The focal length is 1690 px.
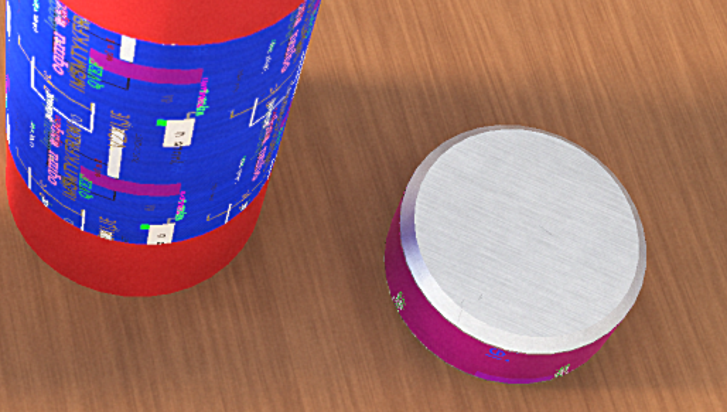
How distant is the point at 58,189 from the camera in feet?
1.68

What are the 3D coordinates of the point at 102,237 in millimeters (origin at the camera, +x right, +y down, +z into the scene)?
(-81, 10, 527)

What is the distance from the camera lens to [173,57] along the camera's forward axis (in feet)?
1.42

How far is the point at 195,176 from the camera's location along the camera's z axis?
494 mm

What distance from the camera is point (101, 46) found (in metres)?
0.43

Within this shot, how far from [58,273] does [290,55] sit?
0.14 metres

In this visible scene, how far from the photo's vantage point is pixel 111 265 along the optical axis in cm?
54.3

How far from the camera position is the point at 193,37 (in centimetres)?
42.6

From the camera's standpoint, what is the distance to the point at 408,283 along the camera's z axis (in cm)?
55.7

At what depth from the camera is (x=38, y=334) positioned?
1.808ft

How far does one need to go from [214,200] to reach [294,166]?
0.09 metres

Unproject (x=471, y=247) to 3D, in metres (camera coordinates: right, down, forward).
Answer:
(0.035, 0.013, 0.555)

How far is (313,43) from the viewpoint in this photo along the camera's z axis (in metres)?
0.62

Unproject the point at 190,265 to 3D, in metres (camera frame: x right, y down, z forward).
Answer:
(-0.056, 0.019, 0.552)
